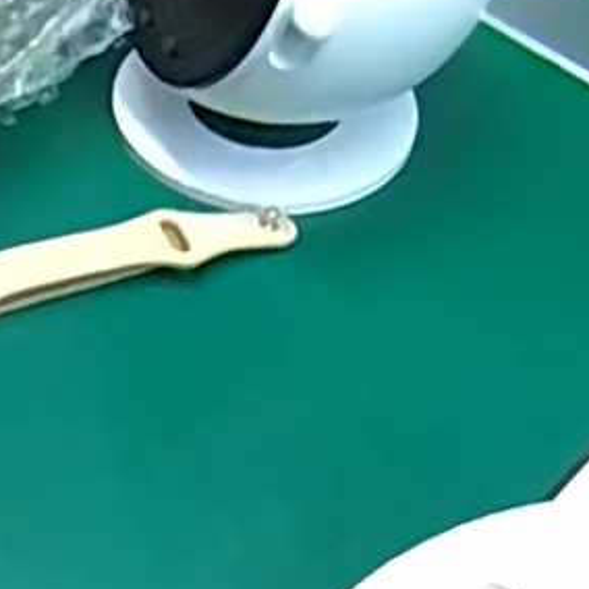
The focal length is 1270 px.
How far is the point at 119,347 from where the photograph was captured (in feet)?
1.024

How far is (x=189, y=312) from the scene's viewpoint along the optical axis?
0.317 m

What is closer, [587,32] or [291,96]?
[291,96]

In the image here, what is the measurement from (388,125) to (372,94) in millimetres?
37

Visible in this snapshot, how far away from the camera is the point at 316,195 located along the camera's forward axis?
13.57 inches

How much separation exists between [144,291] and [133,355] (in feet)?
0.053

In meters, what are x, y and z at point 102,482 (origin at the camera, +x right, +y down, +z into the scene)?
(-0.048, 0.047, 0.316)

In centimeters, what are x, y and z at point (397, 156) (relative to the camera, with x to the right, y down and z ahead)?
(2.8, -3.8, 34.8)

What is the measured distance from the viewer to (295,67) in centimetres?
29.0

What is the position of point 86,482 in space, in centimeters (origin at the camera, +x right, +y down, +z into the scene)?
(-5.2, 4.6, 31.5)

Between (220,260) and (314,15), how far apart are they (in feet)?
0.237

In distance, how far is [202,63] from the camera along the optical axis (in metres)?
0.303

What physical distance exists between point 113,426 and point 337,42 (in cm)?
10.9

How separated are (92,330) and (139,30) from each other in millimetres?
78

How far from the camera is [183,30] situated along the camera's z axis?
310 mm

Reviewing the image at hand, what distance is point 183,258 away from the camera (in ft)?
1.035

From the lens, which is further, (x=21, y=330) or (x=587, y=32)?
(x=587, y=32)

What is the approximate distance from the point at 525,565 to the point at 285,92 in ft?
0.644

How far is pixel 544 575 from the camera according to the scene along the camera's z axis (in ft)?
0.400

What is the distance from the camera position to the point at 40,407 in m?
0.307

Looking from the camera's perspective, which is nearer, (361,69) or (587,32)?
(361,69)
